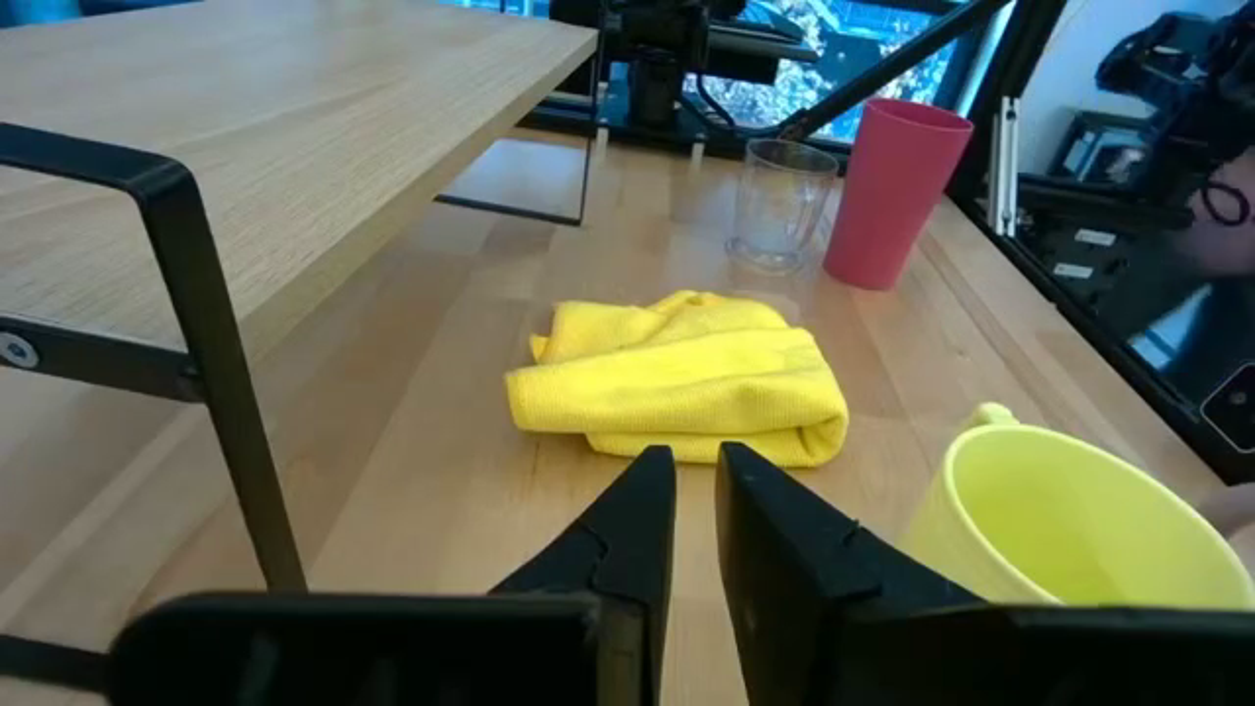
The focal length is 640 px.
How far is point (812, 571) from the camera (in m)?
0.063
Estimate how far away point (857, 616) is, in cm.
5.4
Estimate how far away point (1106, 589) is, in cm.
22.0
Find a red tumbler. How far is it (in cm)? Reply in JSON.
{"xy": [912, 136], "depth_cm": 43.3}
